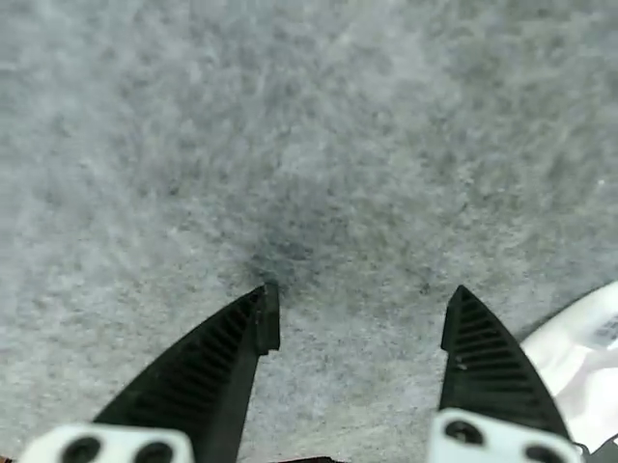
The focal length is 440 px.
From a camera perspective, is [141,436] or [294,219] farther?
[294,219]

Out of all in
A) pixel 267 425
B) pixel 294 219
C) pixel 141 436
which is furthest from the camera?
pixel 267 425

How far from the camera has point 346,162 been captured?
0.094m

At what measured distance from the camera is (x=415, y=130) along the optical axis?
0.090 m

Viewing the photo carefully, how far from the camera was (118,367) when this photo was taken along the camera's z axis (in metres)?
0.144

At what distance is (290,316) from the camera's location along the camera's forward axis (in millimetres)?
129

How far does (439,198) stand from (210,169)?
52mm

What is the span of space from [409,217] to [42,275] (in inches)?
3.72

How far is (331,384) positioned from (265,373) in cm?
2.4

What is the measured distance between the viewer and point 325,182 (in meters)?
0.098

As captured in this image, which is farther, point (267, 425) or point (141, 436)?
point (267, 425)

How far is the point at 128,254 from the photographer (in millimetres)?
110

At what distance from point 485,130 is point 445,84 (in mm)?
14

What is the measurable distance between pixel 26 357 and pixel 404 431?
0.468 ft

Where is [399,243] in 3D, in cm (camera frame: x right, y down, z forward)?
(2.5, 0.4, 11.1)

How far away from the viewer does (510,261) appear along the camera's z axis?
116mm

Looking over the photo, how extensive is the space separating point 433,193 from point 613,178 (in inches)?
1.60

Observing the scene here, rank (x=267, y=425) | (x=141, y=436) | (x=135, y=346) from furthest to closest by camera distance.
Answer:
(x=267, y=425), (x=135, y=346), (x=141, y=436)

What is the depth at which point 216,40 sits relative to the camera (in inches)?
3.04

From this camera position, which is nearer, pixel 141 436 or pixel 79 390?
pixel 141 436

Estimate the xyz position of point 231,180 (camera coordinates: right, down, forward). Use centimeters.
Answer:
(-1.5, -1.0, 9.7)

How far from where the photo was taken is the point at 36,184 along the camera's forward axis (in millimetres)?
96

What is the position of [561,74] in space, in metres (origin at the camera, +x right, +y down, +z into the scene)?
(0.050, -0.029, 0.083)
